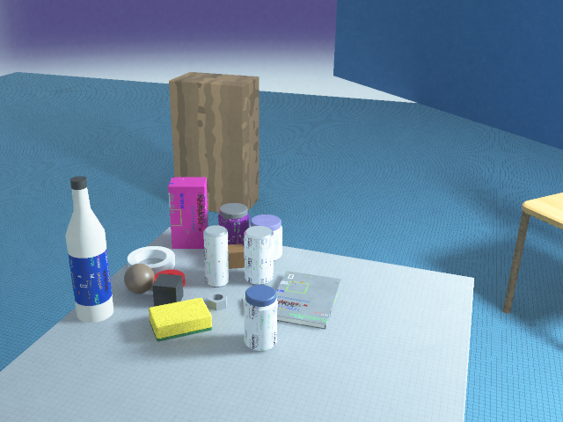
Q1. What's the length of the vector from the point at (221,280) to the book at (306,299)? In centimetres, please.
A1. Best guess: 20cm.

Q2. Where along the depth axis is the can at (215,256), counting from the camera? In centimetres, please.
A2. It's about 130cm away.

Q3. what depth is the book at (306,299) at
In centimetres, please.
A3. Roughly 128cm.

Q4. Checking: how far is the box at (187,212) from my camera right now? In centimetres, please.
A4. The box at (187,212) sits about 147cm away.

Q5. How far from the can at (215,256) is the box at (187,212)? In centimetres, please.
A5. It's about 21cm.

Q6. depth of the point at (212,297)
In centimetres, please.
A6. The point at (212,297) sits about 127cm away.

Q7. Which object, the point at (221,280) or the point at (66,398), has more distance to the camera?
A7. Probably the point at (221,280).

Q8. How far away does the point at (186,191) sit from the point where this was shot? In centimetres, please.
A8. Maybe 144cm.

